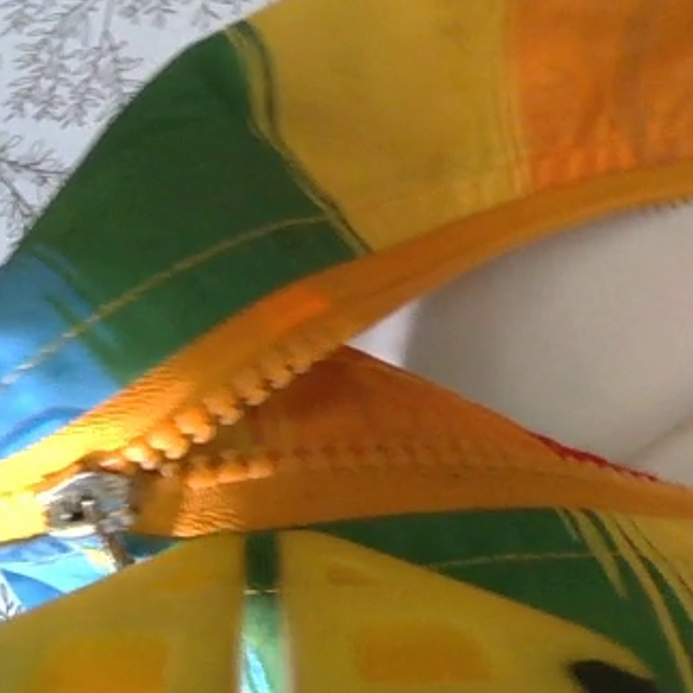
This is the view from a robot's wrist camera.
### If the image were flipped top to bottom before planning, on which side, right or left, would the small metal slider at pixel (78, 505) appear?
left

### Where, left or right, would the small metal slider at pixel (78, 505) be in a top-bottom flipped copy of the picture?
left

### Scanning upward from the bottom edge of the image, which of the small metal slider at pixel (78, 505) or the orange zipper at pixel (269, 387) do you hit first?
the small metal slider

